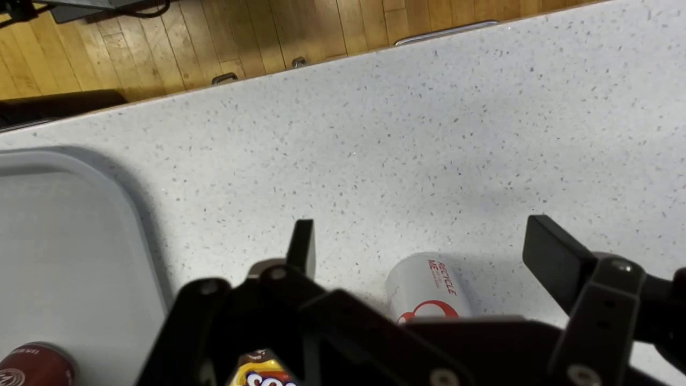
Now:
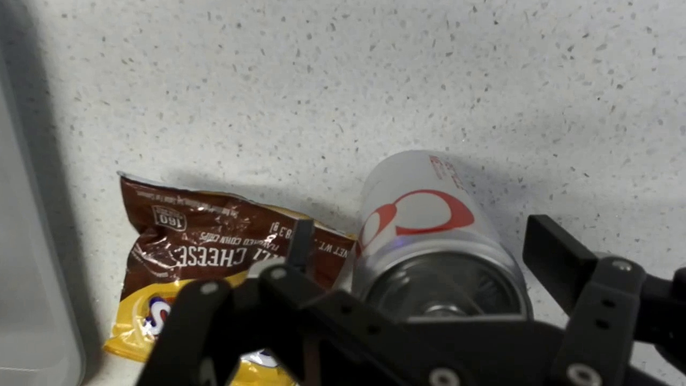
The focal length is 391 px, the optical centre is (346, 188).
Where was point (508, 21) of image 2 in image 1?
[467, 172]
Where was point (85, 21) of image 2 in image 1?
[192, 201]
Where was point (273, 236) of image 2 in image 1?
hidden
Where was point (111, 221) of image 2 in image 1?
hidden
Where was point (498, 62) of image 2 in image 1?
[465, 196]
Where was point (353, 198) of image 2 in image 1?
[380, 287]
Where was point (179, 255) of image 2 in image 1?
hidden
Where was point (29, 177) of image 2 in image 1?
[161, 305]
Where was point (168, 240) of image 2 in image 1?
hidden
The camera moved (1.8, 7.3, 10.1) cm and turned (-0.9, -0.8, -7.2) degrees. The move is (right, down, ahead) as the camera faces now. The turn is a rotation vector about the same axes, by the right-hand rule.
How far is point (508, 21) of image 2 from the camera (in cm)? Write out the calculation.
Same point in image 1: (467, 172)
Lens distortion: small
With the camera's turn undone = (467, 172) rotated by (0.9, 0.8, 7.2) degrees = (474, 181)
Parallax in y = 181 - 21 = 160 px
Pixels from centre = 181 - 188 = -7 px
Depth = (focal length · move down - pixels from centre · move ahead) / parallax = (391 · 7.3 - (-7) · 10.1) / 160 = (2854.3 - (-70.7)) / 160 = 2925 / 160 = 18.3 cm
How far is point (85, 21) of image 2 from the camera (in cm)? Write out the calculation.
Same point in image 1: (192, 201)
Lens distortion: small
With the camera's turn undone = (192, 201) rotated by (0.9, 0.8, 7.2) degrees = (198, 176)
Parallax in y = 176 - 21 = 155 px
Pixels from centre = 176 - 188 = -12 px
Depth = (focal length · move down - pixels from centre · move ahead) / parallax = (391 · 7.3 - (-12) · 10.1) / 155 = (2854.3 - (-121.2)) / 155 = 2975.5 / 155 = 19.2 cm
